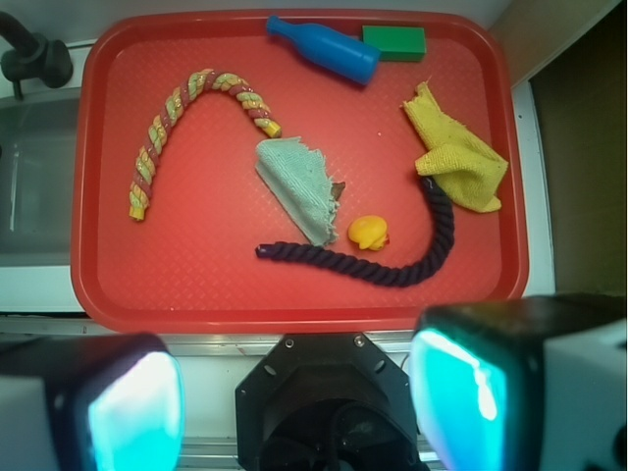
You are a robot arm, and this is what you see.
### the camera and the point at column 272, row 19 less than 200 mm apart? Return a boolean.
False

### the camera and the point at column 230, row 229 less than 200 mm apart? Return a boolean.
False

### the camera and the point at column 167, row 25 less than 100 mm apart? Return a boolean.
False

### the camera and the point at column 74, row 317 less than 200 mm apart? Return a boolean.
False

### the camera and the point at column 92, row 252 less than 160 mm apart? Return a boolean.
False

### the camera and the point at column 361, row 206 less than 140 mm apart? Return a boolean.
False

